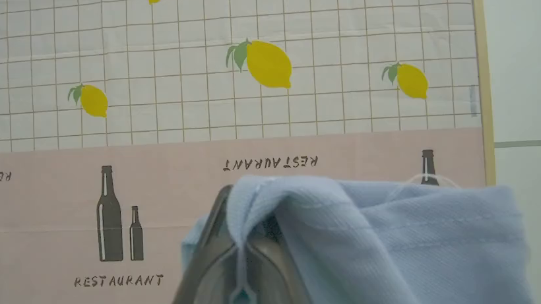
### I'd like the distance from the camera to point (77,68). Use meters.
0.558 m

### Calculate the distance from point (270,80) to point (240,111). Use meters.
0.076 m

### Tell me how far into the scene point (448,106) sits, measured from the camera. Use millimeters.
599 mm

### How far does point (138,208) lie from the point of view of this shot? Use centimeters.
54.8 cm

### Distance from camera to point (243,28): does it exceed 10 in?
yes

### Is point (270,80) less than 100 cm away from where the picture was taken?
yes

